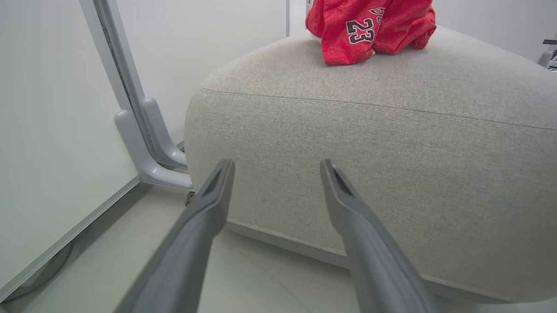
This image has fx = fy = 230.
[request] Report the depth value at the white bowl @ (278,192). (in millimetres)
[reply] I can't find the white bowl in this picture.
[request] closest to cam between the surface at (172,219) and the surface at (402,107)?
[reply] The surface at (402,107) is nearer the lens.
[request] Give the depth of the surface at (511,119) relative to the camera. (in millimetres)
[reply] Around 197 millimetres.
